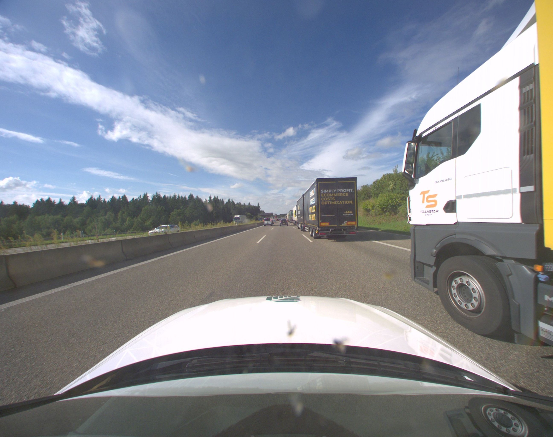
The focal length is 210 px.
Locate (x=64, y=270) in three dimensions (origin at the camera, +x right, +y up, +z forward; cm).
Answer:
(-646, -157, 620)

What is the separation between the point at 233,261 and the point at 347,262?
13.4ft

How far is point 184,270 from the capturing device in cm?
646

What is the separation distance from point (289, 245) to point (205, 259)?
5.07 metres

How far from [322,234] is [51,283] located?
11670mm

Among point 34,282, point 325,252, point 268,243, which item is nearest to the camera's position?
point 34,282

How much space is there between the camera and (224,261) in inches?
300

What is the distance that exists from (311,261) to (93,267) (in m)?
7.51

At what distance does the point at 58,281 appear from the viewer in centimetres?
559

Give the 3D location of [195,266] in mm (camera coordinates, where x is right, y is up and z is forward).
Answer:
(-2893, -1646, 7045)

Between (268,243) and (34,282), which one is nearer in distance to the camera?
(34,282)

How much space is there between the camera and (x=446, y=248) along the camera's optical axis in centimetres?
341

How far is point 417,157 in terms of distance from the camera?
12.8 feet

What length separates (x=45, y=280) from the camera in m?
5.71

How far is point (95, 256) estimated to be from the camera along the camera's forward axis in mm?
7369

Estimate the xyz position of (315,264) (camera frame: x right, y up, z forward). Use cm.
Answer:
(116, -153, 680)

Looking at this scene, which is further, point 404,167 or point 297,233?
point 297,233

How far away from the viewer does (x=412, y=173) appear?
3976mm

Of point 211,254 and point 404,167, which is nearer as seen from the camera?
point 404,167

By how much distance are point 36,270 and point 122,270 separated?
187cm

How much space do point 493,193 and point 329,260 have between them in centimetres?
539

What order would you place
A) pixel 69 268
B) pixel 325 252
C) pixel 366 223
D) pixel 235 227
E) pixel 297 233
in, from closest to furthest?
1. pixel 69 268
2. pixel 325 252
3. pixel 297 233
4. pixel 235 227
5. pixel 366 223

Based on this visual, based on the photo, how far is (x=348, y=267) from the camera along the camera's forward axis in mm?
6247
